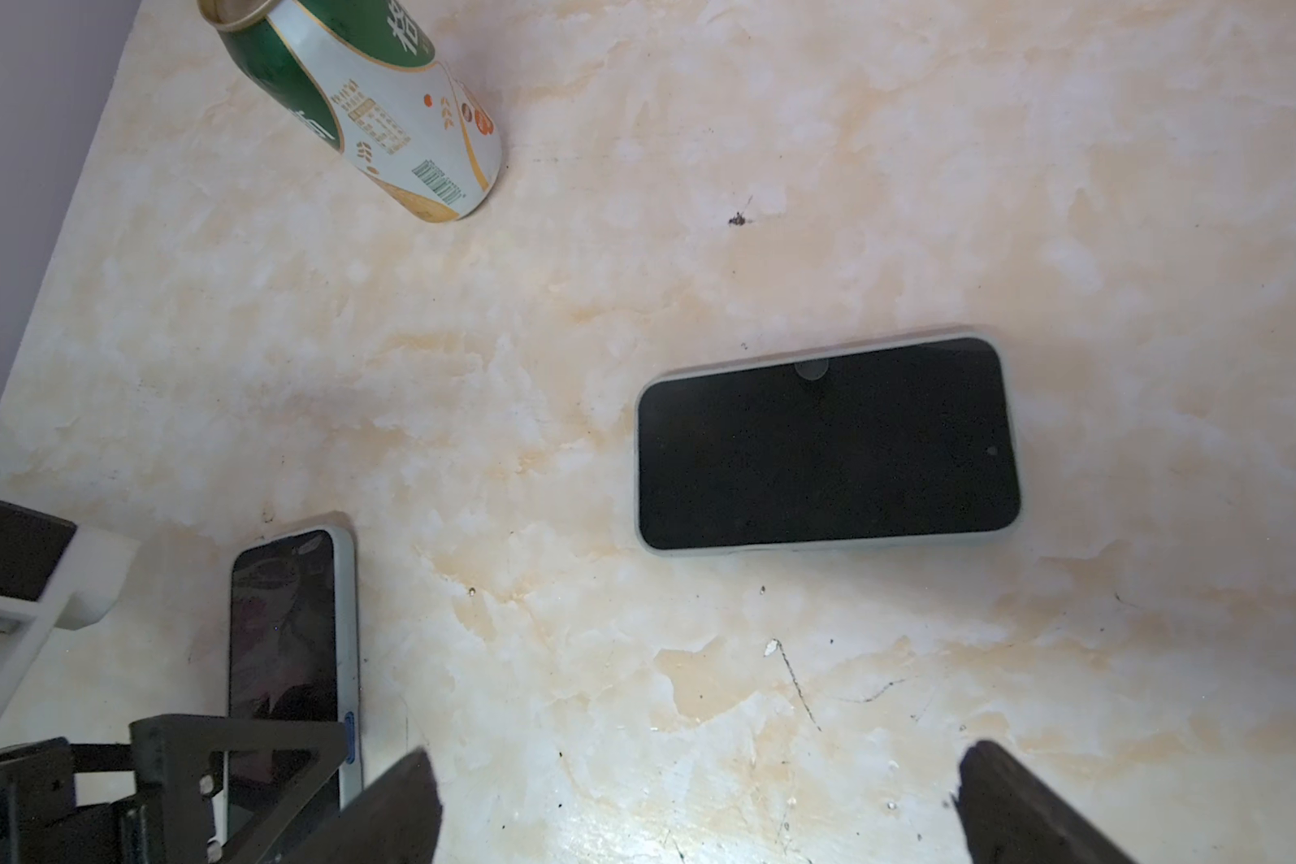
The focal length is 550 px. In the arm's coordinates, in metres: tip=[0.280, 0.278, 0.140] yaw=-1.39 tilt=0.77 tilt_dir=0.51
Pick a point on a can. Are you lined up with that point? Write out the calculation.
Can: at (338, 58)
Spot straight below the gripper: (801, 694)
Gap right in the picture ≈ -0.157 m
Gap up in the picture ≈ 0.224 m
Picture right, in the arm's axes = (cos(yaw), sin(yaw)) = (cos(-1.39), sin(-1.39)) = (0.180, -0.984)
Picture up, in the arm's axes = (-sin(yaw), cos(yaw)) = (0.984, 0.180)
Move = gap right × picture right + gap up × picture up = -0.157 × (0.180, -0.984) + 0.224 × (0.984, 0.180) = (0.192, 0.195) m
New position = tip + move = (0.280, 0.278) + (0.192, 0.195) = (0.472, 0.473) m
Distance to move = √(0.192² + 0.195²) = 0.274 m
Lined up (within 0.02 m)? 0.274 ≥ 0.02, so no
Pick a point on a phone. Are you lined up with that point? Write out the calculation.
Phone: at (837, 445)
Spot straight below the gripper: (801, 694)
Gap right in the picture ≈ 0.019 m
Gap up in the picture ≈ 0.090 m
Picture right, in the arm's axes = (cos(yaw), sin(yaw)) = (cos(-1.39), sin(-1.39)) = (0.180, -0.984)
Picture up, in the arm's axes = (-sin(yaw), cos(yaw)) = (0.984, 0.180)
Move = gap right × picture right + gap up × picture up = 0.019 × (0.180, -0.984) + 0.090 × (0.984, 0.180) = (0.092, -0.002) m
New position = tip + move = (0.280, 0.278) + (0.092, -0.002) = (0.372, 0.276) m
Distance to move = √(0.092² + (-0.002)²) = 0.092 m
Lined up (within 0.02 m)? 0.092 ≥ 0.02, so no
